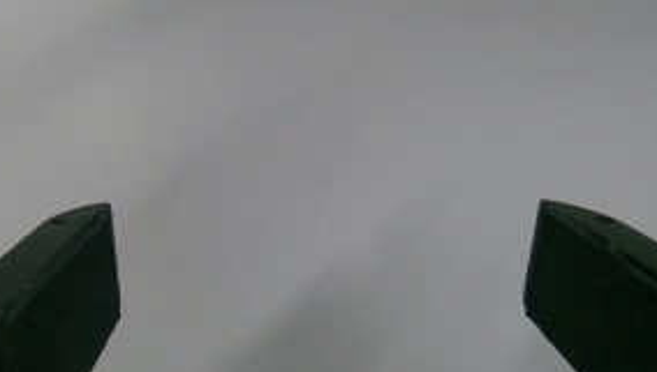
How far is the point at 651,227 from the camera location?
0.159 m

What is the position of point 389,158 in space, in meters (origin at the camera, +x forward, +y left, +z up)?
(0.176, -0.020, 0.009)

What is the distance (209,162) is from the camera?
17.8cm

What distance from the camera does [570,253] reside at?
0.297ft

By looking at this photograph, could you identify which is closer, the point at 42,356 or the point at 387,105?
the point at 42,356

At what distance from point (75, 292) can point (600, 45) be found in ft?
0.653

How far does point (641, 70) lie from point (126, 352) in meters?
0.199

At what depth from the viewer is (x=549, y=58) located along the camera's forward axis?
19.6 centimetres

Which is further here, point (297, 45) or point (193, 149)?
point (297, 45)

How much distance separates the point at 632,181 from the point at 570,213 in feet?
0.296

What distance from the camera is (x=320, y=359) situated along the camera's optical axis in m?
0.141

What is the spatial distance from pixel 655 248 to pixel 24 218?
18.2 cm

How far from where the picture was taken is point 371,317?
0.480ft

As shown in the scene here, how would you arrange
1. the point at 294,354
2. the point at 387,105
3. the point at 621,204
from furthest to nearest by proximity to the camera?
the point at 387,105
the point at 621,204
the point at 294,354

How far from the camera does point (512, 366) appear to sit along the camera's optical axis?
13.9 cm

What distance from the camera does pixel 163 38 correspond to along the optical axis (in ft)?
0.706

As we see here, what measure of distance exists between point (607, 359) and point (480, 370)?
5.9 cm

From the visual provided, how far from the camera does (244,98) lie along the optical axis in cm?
19.4

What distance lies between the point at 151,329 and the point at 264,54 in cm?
11.8

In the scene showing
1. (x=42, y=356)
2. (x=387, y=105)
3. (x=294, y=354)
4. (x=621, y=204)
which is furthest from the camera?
(x=387, y=105)

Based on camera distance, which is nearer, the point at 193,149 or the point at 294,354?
the point at 294,354

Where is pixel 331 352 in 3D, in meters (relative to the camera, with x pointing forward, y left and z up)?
(0.142, -0.001, -0.047)

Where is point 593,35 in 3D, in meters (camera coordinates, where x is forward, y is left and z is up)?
(0.202, -0.098, 0.056)
